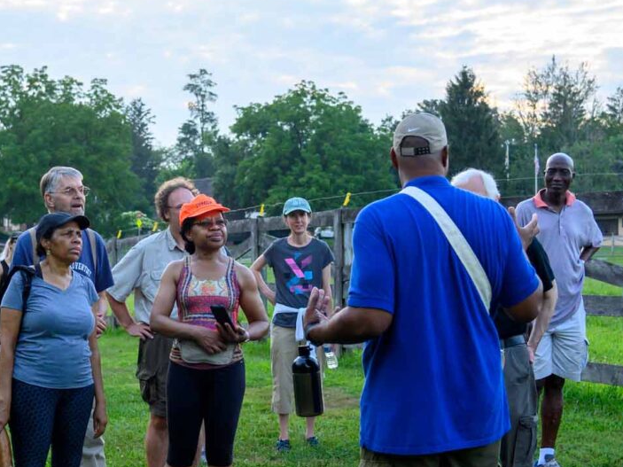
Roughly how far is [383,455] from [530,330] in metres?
2.58

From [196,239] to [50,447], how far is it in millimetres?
1333

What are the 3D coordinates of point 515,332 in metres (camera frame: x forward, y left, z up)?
(4.08, -0.84, -0.42)

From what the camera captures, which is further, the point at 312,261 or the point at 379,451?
the point at 312,261

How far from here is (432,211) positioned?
3.48 m

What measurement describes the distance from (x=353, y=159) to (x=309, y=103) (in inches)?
176

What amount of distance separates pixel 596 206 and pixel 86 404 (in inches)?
334

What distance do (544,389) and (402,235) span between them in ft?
13.3

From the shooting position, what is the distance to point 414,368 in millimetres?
3416

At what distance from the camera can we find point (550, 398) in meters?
6.99

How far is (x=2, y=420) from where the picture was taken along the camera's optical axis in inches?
176

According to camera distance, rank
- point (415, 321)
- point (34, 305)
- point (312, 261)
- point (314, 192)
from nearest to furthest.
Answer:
point (415, 321) → point (34, 305) → point (312, 261) → point (314, 192)

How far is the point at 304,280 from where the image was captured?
798 centimetres

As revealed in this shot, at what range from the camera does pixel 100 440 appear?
5.27 m

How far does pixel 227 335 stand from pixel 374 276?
1703 millimetres

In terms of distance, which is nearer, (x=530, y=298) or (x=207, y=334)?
(x=530, y=298)

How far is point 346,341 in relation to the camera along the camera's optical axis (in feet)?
11.3

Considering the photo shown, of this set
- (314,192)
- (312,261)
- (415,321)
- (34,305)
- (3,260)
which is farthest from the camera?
(314,192)

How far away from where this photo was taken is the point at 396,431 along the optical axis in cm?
340

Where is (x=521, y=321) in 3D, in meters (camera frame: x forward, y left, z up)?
(3.78, -0.80, -0.34)

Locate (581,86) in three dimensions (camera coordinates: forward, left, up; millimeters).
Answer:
(62190, -16740, 9157)

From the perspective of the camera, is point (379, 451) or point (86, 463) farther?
point (86, 463)

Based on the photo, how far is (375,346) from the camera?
3512mm
